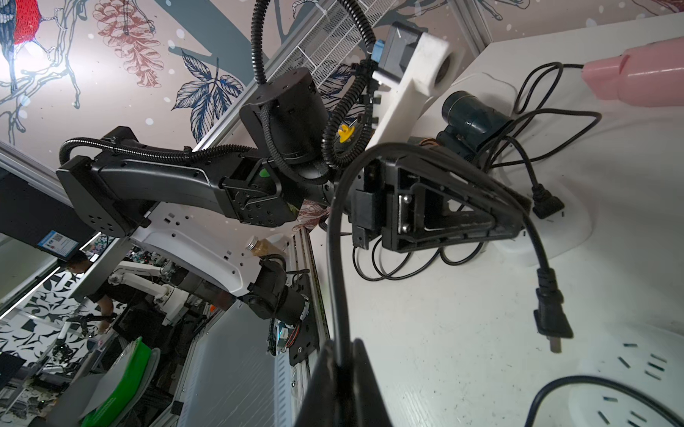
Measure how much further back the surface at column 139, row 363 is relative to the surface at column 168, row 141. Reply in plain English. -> Around 0.753 meters, I think.
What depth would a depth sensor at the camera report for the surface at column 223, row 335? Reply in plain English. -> That's 0.795 meters.
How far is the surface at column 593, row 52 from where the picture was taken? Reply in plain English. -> Close to 0.416 meters.
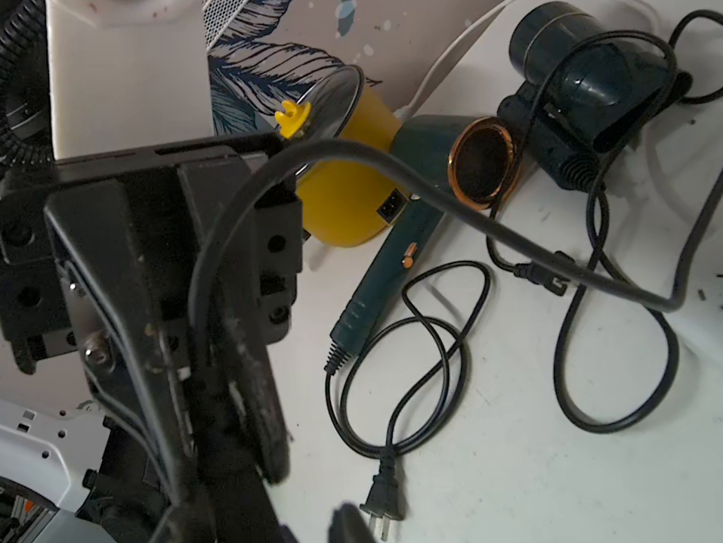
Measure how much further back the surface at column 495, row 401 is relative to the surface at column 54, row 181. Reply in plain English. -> Around 0.265 meters, I think.
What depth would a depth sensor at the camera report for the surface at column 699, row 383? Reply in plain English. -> That's 0.321 meters.
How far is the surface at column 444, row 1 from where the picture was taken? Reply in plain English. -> Close to 0.706 meters.
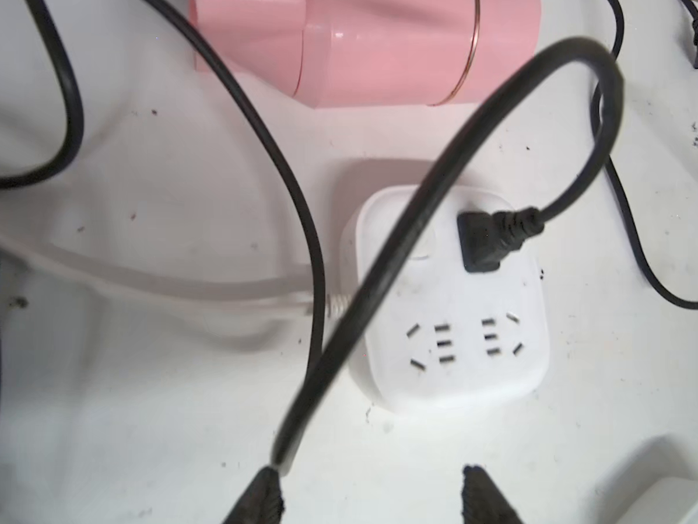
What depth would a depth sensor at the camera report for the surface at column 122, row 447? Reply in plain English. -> That's 0.154 meters.
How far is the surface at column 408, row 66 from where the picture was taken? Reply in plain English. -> Close to 0.174 meters.
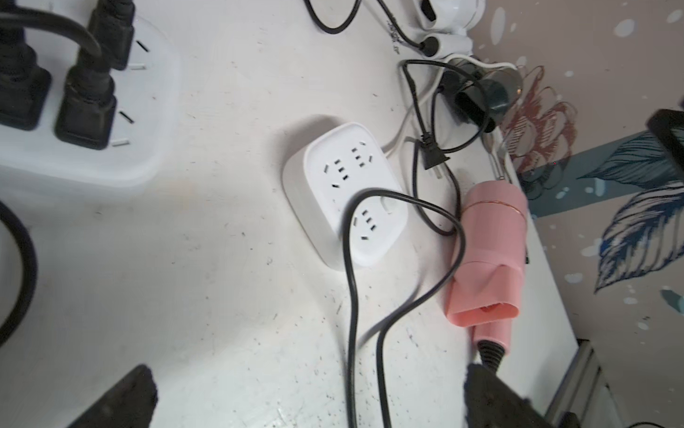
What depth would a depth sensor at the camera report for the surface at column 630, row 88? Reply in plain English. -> That's 0.540 meters.
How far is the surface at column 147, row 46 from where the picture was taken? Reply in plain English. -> Close to 0.154 meters.
